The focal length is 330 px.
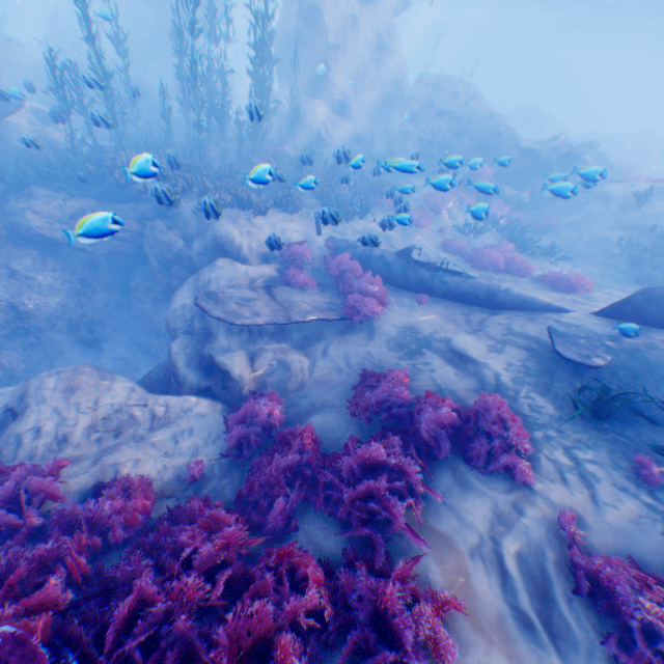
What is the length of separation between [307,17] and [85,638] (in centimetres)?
2480

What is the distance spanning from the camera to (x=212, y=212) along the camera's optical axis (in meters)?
7.71

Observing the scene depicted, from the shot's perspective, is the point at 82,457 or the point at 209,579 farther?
the point at 82,457

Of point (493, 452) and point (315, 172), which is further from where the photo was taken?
point (315, 172)

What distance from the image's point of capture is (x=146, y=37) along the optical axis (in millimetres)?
27375

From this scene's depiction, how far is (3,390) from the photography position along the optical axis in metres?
7.00

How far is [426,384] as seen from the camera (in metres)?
6.75

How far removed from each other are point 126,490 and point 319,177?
15.6 meters

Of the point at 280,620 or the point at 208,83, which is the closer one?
the point at 280,620

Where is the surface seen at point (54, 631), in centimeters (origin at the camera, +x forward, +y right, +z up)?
(292, -244, -264)

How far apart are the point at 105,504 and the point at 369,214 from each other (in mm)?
14175

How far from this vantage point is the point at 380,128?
2288 cm

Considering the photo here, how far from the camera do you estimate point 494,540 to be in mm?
4211

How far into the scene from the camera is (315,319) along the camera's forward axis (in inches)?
326

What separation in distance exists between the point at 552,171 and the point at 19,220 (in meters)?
24.4

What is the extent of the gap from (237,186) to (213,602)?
539 inches

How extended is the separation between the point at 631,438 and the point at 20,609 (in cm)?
786

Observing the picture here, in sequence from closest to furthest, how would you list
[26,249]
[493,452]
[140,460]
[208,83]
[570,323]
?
[493,452] < [140,460] < [570,323] < [26,249] < [208,83]

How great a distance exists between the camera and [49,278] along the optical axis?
11.8m

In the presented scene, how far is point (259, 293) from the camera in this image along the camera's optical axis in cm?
874

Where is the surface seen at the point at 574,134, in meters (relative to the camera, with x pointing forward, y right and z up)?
(33.16, 24.19, 19.74)

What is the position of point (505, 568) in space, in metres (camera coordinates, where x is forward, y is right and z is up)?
(3.98, 2.08, -2.83)

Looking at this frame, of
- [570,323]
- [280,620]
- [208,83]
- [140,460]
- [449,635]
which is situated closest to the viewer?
[280,620]
